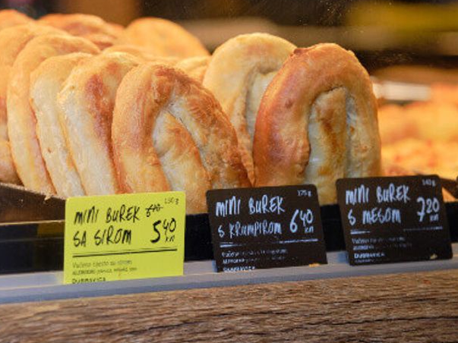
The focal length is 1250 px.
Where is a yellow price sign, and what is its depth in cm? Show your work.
Position in the image: (124, 237)
Endpoints: (65, 246), (184, 228)
Size in pixels = √((184 − 65)² + (246 − 228)²) = 120 px
Actual size ≈ 8.0 cm
Depth = focal length × actual size ÷ size in pixels = 1250 × 8.0 ÷ 120 = 83.3 cm
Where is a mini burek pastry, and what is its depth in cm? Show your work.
Position in the image: (317, 123)
Endpoints: (299, 184), (337, 45)
Size in pixels = √((337 − 299)² + (184 − 45)²) = 144 px
Actual size ≈ 11.2 cm
Depth = focal length × actual size ÷ size in pixels = 1250 × 11.2 ÷ 144 = 97.2 cm
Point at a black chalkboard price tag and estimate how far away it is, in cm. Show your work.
Position in the image: (266, 228)
Endpoints: (210, 226), (320, 228)
Size in pixels = √((320 − 210)² + (228 − 226)²) = 110 px
Actual size ≈ 7.8 cm
Depth = focal length × actual size ÷ size in pixels = 1250 × 7.8 ÷ 110 = 88.6 cm
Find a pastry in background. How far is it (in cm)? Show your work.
Position in the image: (25, 110)
Endpoints: (22, 183), (46, 34)
Size in pixels = √((46 − 22)² + (183 − 34)²) = 151 px
Actual size ≈ 12.0 cm
Depth = focal length × actual size ÷ size in pixels = 1250 × 12.0 ÷ 151 = 99.3 cm
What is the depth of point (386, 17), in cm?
101.9
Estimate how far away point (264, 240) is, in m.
0.88
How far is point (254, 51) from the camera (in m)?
1.02
